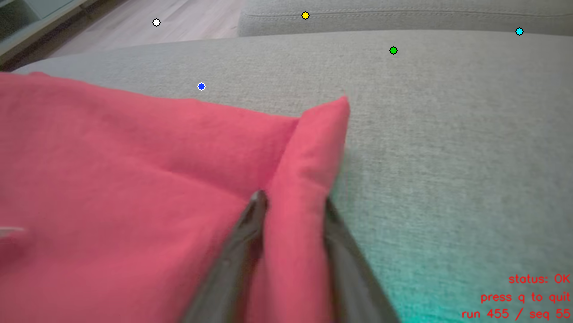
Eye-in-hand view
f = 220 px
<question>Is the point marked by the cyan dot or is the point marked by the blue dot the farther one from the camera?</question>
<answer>The point marked by the cyan dot</answer>
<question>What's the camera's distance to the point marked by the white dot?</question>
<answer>1382 mm</answer>
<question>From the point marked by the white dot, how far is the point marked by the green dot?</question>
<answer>1776 mm</answer>
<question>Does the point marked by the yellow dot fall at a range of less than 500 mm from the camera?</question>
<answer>Yes</answer>
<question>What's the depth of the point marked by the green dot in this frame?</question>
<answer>175 mm</answer>
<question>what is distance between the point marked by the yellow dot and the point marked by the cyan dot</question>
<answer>299 mm</answer>
